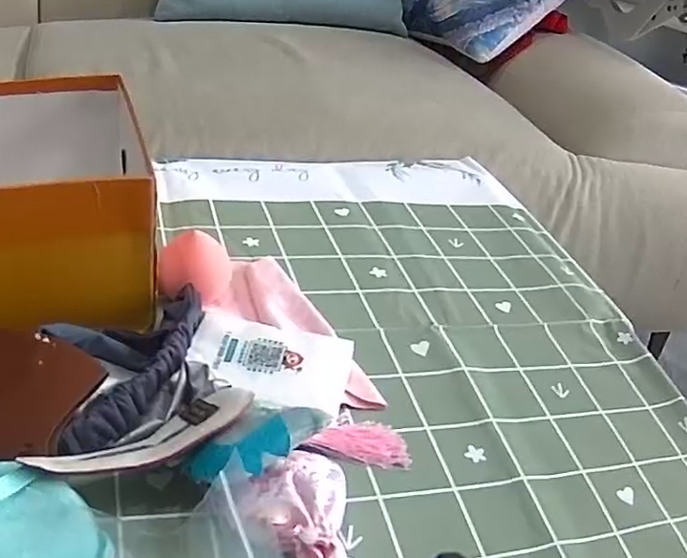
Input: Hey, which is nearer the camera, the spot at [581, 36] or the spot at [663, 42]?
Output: spot at [581, 36]
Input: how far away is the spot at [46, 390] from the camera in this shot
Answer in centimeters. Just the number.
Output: 34.6
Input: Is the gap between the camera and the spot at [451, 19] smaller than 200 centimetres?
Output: Yes.
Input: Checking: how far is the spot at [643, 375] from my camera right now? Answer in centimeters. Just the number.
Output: 51.5
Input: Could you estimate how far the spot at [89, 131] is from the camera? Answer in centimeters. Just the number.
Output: 56.4
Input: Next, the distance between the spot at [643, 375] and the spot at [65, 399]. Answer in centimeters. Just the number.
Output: 41.3
